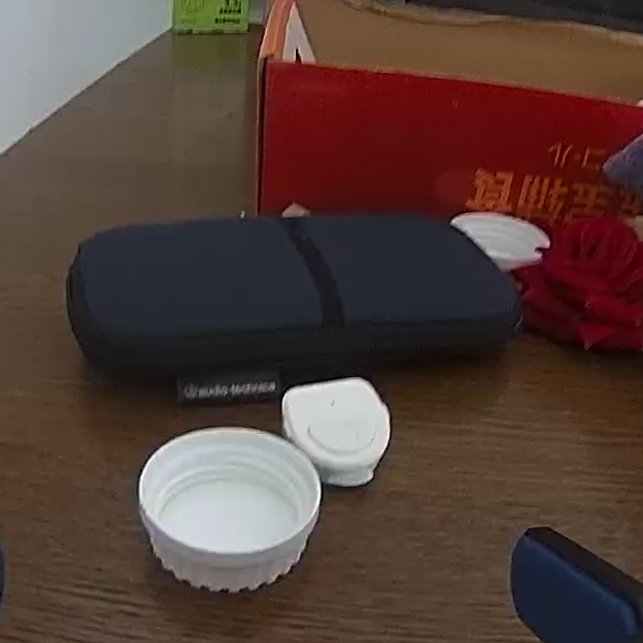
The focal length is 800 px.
object width the white jar lid at (226, 498) (mm) = 40
depth of the red cardboard box at (429, 111) (mm) = 301
the white jar lid at (226, 498) distance from lens (mm) = 181
Euclidean distance the red cardboard box at (429, 111) to the white jar lid at (226, 498) (mm) = 189
